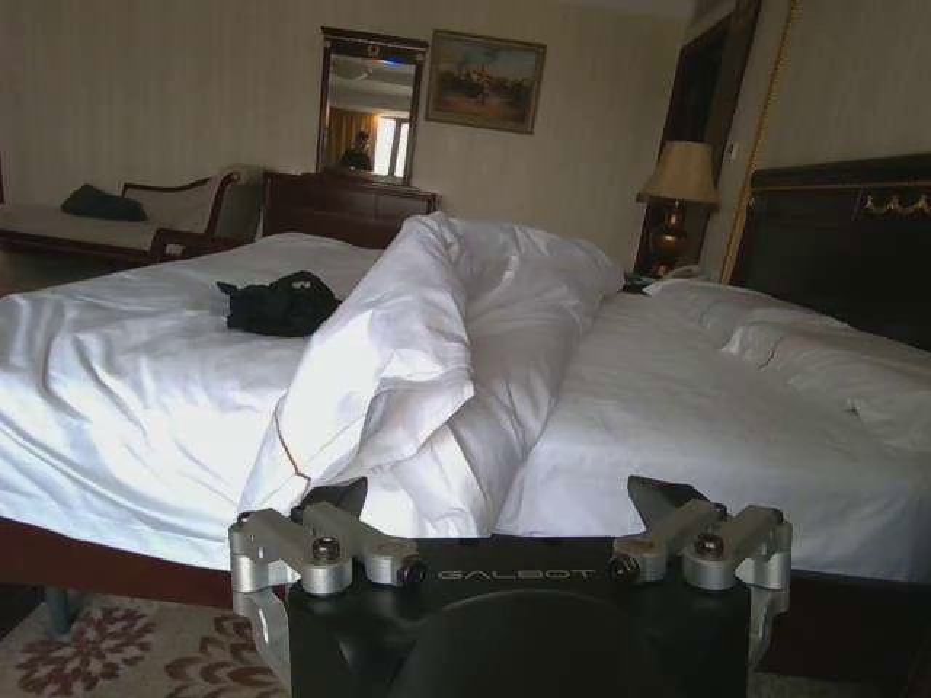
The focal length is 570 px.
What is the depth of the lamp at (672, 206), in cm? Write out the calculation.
Actual size ≈ 57.2 cm
Opposite edges: (650, 248), (705, 144)
Size in pixels = √((705 − 650)² + (248 − 144)²) = 118 px
Distance = focal length × actual size ÷ size in pixels = 570 × 57.2 ÷ 118 = 276.3 cm
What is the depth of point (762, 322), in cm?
176.2
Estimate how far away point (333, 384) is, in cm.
66.2
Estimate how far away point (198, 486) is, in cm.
82.4
